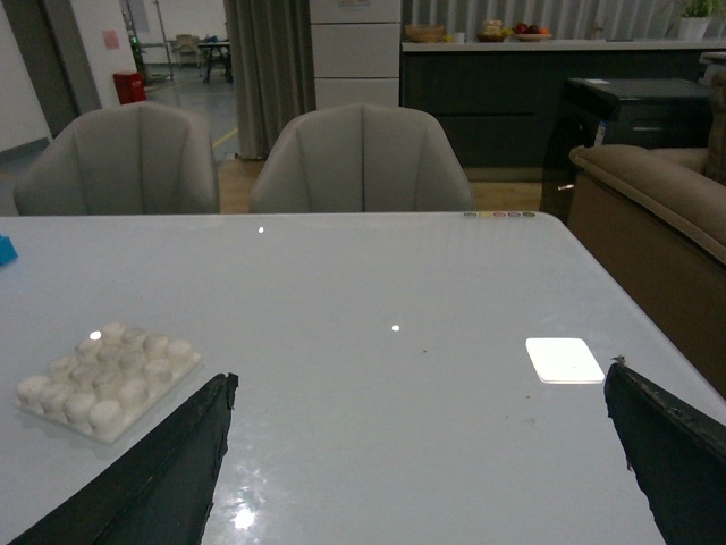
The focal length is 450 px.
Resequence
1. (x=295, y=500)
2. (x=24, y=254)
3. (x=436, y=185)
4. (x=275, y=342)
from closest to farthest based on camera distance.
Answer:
(x=295, y=500)
(x=275, y=342)
(x=24, y=254)
(x=436, y=185)

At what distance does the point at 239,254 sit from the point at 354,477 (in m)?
0.46

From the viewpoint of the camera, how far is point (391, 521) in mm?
347

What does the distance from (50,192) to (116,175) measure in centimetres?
14.6

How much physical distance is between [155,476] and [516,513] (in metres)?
0.36

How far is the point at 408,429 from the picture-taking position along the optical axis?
0.42 meters

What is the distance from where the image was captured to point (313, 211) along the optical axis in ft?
3.19

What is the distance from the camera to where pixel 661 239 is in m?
1.19

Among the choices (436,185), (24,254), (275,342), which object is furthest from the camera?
(436,185)

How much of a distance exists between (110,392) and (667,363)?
58.6 cm

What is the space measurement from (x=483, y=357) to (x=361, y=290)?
0.20 meters

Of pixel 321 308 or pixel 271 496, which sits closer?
pixel 271 496

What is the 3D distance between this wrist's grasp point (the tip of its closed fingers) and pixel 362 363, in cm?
41.2

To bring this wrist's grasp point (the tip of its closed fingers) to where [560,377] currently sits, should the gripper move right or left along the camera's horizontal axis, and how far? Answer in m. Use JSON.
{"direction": "right", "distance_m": 0.204}

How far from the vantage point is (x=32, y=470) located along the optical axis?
384 millimetres

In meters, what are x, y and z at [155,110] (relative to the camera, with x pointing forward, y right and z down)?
(0.988, -0.457, -0.369)

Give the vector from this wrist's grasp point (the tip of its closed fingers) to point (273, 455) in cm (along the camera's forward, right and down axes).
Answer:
(29.7, -8.7, 13.5)

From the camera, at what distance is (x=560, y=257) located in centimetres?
72.1

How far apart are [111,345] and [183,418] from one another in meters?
0.47

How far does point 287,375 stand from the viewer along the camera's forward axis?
48.8 centimetres

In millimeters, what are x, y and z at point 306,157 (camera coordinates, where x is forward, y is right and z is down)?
(945, -119, -253)

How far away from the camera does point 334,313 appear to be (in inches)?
23.29

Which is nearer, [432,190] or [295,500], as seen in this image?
[295,500]

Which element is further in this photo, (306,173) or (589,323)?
(306,173)

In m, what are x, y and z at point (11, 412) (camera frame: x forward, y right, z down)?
(0.440, -0.346, 0.133)

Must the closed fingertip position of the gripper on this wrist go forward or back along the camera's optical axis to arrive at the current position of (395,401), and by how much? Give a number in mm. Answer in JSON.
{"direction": "forward", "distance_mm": 355}

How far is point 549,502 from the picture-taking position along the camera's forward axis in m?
0.36
